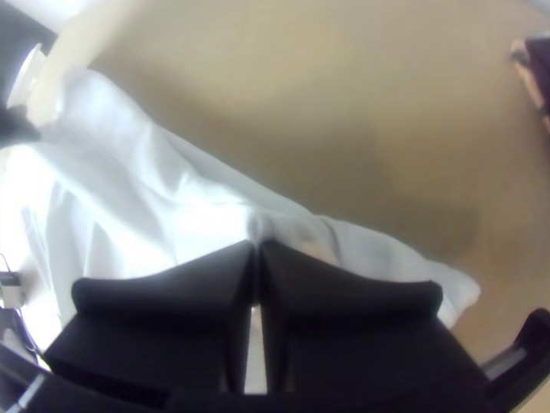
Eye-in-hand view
Q: what is distance between point x=470, y=98 and point x=150, y=60
Answer in cm. A rough figure will do. Just the number.
A: 34
Q: How long would a straight line from point x=458, y=125 to point x=406, y=157 be? Answer in cm. A rough figure will do. Just the number.
A: 5
Q: i need the depth for point x=458, y=125
Answer in cm. A rough figure will do. Just the number.
A: 16
